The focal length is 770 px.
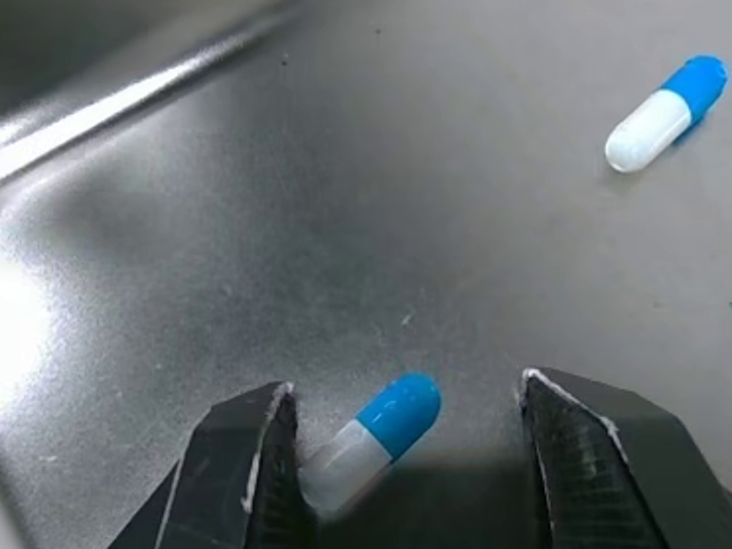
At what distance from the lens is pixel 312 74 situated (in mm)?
133

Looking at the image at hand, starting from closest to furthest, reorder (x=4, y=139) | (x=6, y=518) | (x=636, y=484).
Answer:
(x=636, y=484)
(x=6, y=518)
(x=4, y=139)

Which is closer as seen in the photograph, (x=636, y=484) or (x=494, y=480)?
(x=636, y=484)

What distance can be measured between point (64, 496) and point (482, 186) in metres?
0.077

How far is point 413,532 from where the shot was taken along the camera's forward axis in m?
0.098

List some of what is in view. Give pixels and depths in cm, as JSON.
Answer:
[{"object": "blue-white capsule", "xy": [375, 441], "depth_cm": 10.2}, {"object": "steel tray", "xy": [99, 174], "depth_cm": 12.3}]

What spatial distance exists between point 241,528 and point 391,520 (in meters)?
0.039

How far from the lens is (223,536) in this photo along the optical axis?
0.208 feet

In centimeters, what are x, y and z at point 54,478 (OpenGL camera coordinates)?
(-4.3, -2.8, -10.1)

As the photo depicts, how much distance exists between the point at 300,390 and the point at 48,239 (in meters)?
0.047

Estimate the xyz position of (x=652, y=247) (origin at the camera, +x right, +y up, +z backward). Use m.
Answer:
(0.043, 0.004, -0.117)

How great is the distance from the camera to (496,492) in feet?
0.330

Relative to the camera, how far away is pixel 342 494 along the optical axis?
0.100 metres

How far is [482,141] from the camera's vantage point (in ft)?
0.413

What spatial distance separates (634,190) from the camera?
0.122 metres

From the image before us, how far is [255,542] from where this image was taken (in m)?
0.065

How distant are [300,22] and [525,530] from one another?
0.298ft

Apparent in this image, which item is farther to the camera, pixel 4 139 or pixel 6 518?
pixel 4 139
